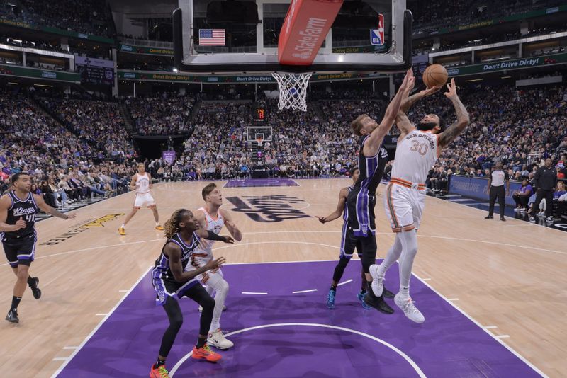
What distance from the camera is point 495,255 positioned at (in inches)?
304

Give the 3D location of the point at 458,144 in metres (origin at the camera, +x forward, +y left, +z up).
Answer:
(27.52, -11.66, 3.00)

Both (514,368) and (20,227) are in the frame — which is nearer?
(514,368)

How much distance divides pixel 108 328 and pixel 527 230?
9.54 metres

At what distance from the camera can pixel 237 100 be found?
3794cm

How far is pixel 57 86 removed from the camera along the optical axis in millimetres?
34625

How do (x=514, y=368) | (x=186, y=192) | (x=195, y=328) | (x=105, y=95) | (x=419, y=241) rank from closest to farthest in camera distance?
1. (x=514, y=368)
2. (x=195, y=328)
3. (x=419, y=241)
4. (x=186, y=192)
5. (x=105, y=95)

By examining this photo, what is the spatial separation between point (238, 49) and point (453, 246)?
18.9ft

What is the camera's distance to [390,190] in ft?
13.9

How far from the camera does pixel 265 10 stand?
7.01 meters

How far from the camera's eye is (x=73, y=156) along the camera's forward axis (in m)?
25.3

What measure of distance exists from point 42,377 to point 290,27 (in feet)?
17.4

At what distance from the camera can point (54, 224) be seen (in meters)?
11.9

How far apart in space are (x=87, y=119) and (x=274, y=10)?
93.6 ft

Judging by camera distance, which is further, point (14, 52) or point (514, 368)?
point (14, 52)

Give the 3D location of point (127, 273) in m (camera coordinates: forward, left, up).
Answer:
(6.92, 2.62, -1.42)

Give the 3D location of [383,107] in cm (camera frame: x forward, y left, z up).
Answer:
(3603, -870, 715)

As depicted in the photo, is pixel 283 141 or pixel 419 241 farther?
pixel 283 141

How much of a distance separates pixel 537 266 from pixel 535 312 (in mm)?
2351

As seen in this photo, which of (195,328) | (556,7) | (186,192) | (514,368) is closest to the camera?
(514,368)

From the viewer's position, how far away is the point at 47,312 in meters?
5.25

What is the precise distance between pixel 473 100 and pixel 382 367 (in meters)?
34.1

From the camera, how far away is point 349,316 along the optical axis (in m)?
4.94
